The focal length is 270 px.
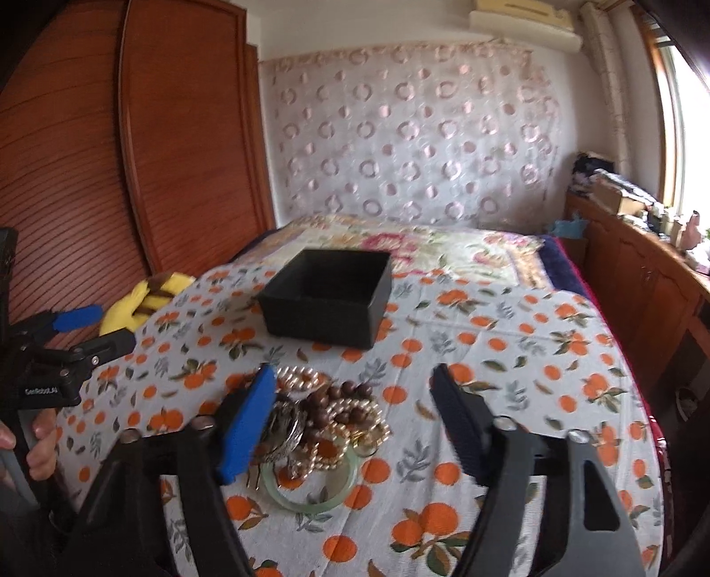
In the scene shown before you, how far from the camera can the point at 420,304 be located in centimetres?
34.1

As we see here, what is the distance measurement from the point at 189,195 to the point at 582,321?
1.238 metres

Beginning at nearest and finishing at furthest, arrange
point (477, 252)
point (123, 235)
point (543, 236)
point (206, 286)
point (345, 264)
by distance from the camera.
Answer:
point (345, 264) < point (206, 286) < point (123, 235) < point (477, 252) < point (543, 236)

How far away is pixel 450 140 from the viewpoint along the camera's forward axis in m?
1.682

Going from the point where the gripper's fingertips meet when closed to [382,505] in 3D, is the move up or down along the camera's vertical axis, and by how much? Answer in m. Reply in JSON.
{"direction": "down", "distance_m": 0.103}

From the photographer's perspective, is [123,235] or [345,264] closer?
[345,264]

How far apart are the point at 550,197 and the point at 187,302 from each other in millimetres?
2310

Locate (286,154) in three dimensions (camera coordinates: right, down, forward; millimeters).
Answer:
(-580, -1254, 2077)

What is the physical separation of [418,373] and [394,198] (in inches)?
79.75

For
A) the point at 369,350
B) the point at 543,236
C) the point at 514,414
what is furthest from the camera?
the point at 543,236

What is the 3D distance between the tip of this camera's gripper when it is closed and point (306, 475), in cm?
10.7

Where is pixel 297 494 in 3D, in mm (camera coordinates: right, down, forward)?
(-40, 139, 156)

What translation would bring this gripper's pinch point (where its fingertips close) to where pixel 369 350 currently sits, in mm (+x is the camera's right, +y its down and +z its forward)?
(15, 17, 151)

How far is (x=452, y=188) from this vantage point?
1.879 metres

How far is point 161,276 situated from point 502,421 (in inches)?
29.96

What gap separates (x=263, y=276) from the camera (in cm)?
44.8

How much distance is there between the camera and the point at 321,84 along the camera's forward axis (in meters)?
1.668

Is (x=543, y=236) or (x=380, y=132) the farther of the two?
(x=380, y=132)

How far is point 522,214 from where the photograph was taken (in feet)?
5.739

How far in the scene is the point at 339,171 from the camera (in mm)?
2056

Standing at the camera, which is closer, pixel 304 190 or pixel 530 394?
pixel 530 394

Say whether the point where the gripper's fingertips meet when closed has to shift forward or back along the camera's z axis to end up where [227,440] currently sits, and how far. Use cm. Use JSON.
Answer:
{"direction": "back", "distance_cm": 6.2}

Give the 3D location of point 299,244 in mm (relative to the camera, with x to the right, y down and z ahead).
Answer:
(-249, -251, 1224)

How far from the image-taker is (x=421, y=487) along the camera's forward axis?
0.154m

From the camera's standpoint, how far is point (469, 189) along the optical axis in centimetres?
183.8

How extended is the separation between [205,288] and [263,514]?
1.299 feet

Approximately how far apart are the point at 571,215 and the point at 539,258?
3.285 feet
